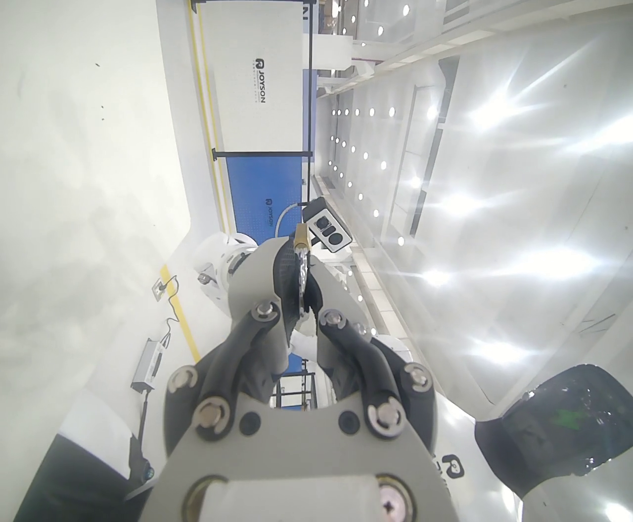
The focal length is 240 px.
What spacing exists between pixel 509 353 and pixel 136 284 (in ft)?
17.089

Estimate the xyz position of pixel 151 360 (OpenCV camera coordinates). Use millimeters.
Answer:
(-937, 597, 1380)

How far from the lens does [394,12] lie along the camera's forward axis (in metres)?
5.145

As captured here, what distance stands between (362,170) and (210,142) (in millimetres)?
6915

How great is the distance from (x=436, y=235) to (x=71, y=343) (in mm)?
6030

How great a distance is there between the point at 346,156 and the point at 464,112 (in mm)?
4657

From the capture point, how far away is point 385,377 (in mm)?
77

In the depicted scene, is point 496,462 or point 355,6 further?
point 355,6

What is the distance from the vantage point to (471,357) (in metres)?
4.486

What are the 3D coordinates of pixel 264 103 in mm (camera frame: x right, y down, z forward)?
(-481, -1753, 2577)

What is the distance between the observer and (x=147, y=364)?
1.357 metres

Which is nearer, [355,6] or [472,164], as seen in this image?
[472,164]

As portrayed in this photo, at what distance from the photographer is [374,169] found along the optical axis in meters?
7.822

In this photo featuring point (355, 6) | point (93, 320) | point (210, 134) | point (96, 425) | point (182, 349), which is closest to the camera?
point (93, 320)

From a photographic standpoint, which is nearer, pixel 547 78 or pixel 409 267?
pixel 547 78

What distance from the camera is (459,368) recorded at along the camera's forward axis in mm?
4762

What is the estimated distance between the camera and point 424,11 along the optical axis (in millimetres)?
4450

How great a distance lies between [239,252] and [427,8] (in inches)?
277.98

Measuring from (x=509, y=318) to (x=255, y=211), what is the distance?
442.9 cm

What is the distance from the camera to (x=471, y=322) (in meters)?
4.498

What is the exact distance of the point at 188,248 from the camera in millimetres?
2178

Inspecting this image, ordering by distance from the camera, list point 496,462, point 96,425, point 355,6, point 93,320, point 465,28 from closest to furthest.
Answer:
1. point 93,320
2. point 496,462
3. point 96,425
4. point 465,28
5. point 355,6

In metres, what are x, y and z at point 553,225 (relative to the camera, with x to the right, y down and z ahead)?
(3.485, -0.504, 3.125)
